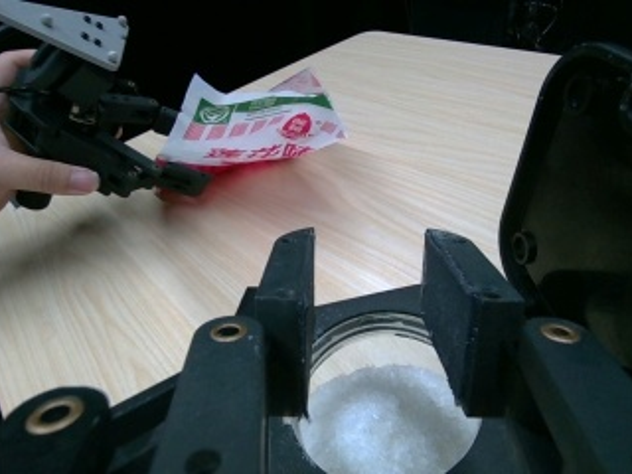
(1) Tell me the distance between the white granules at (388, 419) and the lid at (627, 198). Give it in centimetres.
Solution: 10.3 cm
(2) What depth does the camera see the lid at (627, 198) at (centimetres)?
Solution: 8.7 cm
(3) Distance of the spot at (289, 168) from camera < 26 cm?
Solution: nope
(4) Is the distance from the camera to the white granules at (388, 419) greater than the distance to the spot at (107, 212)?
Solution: nope
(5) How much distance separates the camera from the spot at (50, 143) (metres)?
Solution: 0.278 m
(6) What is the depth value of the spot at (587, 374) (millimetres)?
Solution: 59 mm
